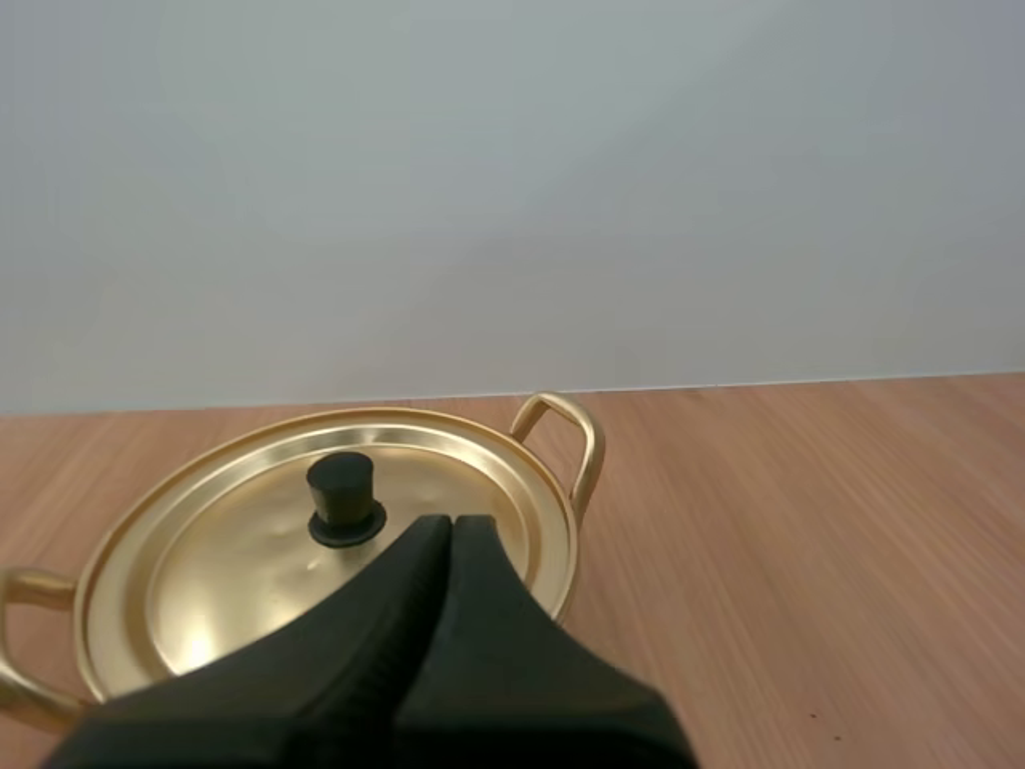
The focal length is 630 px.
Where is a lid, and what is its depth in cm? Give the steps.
Pixel: (261, 527)
Edge pixels: (82, 579), (591, 487)
Apparent span = √((591 − 82)² + (579 − 487)²) = 517 px
Actual span ≈ 17.0 cm
Depth = focal length × actual span / apparent span = 630 × 17.0 / 517 = 20.7 cm
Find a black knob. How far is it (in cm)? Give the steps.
Pixel: (349, 516)
Edge pixels: (343, 452), (348, 545)
Apparent span = √((348 − 343)² + (545 − 452)²) = 93 px
Actual span ≈ 3.1 cm
Depth = focal length × actual span / apparent span = 630 × 3.1 / 93 = 21.0 cm
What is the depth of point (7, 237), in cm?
35.9
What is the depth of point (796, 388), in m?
0.470
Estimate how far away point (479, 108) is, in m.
0.353
